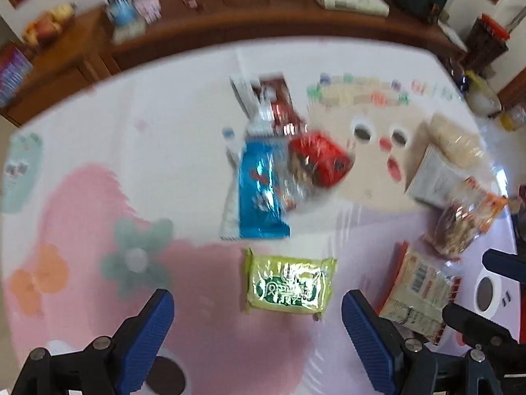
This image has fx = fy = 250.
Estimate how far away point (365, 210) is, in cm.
19.9
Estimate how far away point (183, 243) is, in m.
0.193
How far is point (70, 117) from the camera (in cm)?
21.7
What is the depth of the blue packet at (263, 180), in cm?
19.1
